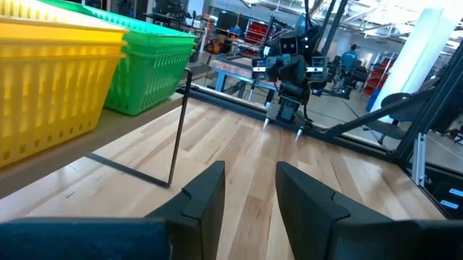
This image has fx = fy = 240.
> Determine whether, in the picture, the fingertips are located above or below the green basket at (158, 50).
Below
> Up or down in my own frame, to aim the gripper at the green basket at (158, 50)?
up
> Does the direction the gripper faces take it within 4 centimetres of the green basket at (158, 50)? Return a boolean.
False
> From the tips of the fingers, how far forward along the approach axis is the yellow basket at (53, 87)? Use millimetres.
29
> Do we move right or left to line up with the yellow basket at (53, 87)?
left
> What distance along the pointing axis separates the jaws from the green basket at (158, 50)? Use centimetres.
9.8
